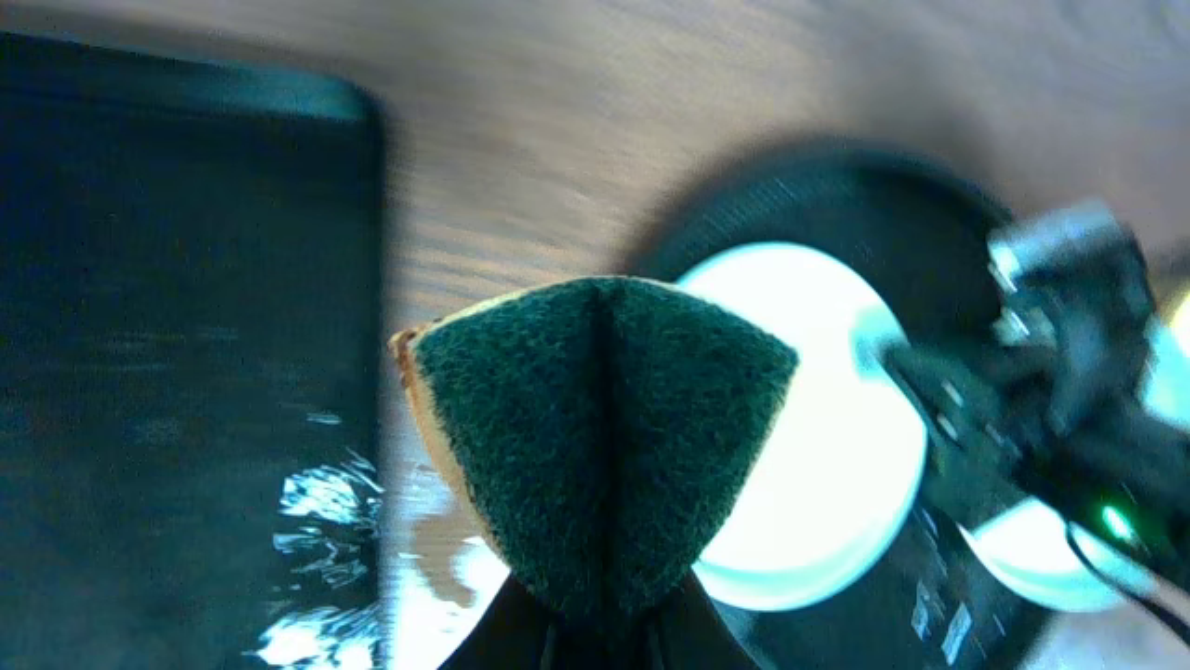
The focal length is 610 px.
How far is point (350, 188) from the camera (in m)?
0.27
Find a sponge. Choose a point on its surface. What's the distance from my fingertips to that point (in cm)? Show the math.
Where the fingertips would meet: pixel (593, 550), depth ≈ 9.5 cm
Sponge: pixel (597, 389), depth ≈ 7.7 cm
Ahead = object depth − fingertip depth = 7.7 − 9.5 = -1.8 cm
Right of the fingertips ≈ 0.1 cm
Down from the fingertips ≈ -2.7 cm
Distance = √(ahead² + right² + down²) = √((-1.8)² + 0.1² + (-2.7)²) = 3.2 cm
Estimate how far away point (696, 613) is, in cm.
6.4
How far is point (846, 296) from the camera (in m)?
0.35
